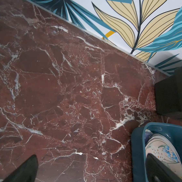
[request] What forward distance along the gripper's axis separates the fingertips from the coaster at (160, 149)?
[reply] 19.9 cm
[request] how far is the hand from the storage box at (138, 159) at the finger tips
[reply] 29.0 cm
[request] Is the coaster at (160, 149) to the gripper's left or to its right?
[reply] right
